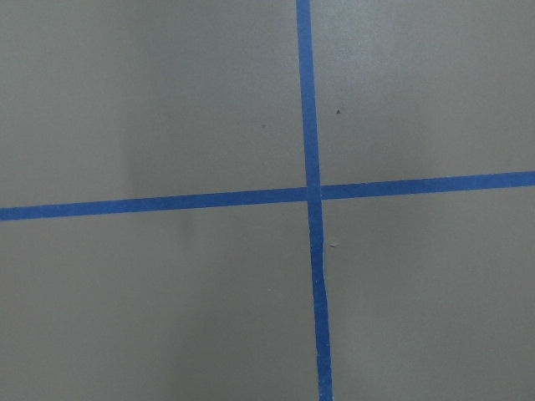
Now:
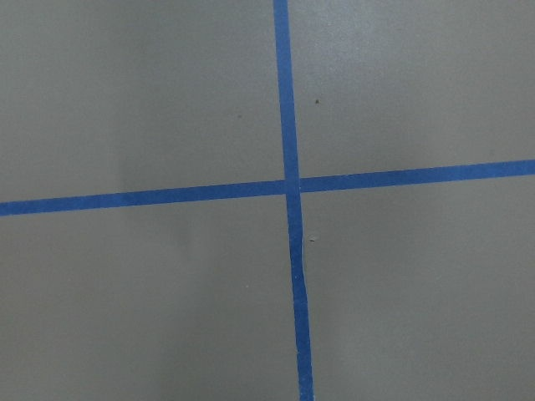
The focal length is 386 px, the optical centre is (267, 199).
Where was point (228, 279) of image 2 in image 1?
[251, 282]
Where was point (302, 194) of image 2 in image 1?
[323, 201]
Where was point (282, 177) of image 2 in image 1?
[304, 184]
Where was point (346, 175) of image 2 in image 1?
[366, 183]
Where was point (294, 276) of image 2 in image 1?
[315, 281]
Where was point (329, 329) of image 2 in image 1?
[349, 332]
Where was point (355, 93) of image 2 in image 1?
[375, 105]
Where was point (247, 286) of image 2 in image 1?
[268, 290]
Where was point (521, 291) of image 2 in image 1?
out of view
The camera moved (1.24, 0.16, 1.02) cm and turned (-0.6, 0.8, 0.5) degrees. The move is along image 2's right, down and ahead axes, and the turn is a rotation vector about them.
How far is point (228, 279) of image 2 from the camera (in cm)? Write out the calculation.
Match in image 1: (251, 282)
Lens distortion: small
With the camera's turn undone = (251, 282) rotated by (0.6, -0.8, -0.5) degrees = (246, 278)
Disparity in x = 246 - 228 = 18 px
Pixels from centre = 246 - 267 = -21 px
Depth = (focal length * move right - pixels from centre * move ahead) / disparity = (386 * 1.24 - (-21) * 1.02) / 18 = (478.64 - (-21.42)) / 18 = 500.06 / 18 = 27.8 cm
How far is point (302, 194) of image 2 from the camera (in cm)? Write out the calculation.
Match in image 1: (323, 201)
Lens distortion: small
With the camera's turn undone = (323, 201) rotated by (0.6, -0.8, -0.5) degrees = (318, 196)
Disparity in x = 318 - 302 = 16 px
Pixels from centre = 318 - 267 = 51 px
Depth = (focal length * move right - pixels from centre * move ahead) / disparity = (386 * 1.24 - 51 * 1.02) / 16 = (478.64 - 52.02) / 16 = 426.62 / 16 = 26.7 cm
